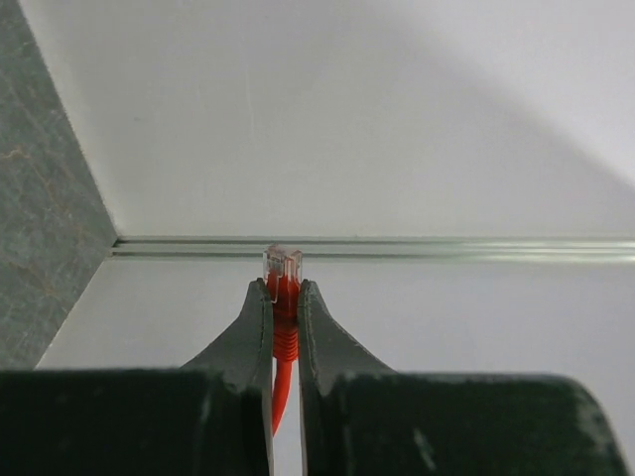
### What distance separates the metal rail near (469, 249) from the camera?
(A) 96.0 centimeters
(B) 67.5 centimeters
B

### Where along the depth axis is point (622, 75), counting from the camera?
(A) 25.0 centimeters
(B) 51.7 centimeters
B

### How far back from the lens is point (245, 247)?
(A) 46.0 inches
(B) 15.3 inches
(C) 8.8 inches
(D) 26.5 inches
D

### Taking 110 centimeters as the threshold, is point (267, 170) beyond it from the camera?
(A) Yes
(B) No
B

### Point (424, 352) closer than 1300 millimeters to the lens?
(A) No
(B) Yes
B

